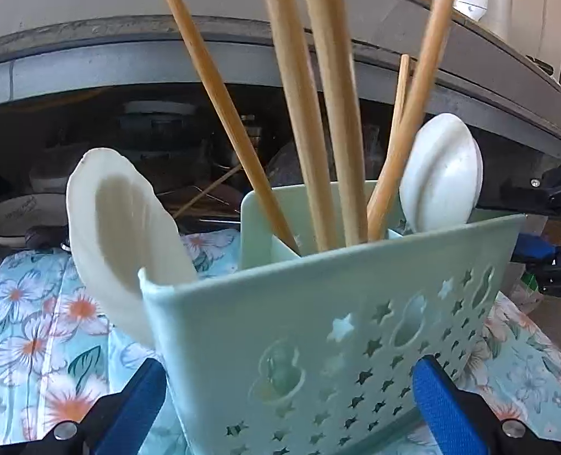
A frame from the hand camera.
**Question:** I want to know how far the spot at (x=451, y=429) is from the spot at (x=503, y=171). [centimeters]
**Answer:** About 63.9 cm apart.

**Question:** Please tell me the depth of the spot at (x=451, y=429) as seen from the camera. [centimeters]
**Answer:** Maybe 7.0 cm.

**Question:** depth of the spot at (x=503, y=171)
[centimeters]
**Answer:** The camera is 54.9 cm from the spot at (x=503, y=171).

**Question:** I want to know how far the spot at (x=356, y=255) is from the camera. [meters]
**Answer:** Roughly 0.088 m from the viewpoint.

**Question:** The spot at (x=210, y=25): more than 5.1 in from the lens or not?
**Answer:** yep

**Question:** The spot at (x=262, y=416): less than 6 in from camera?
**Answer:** yep

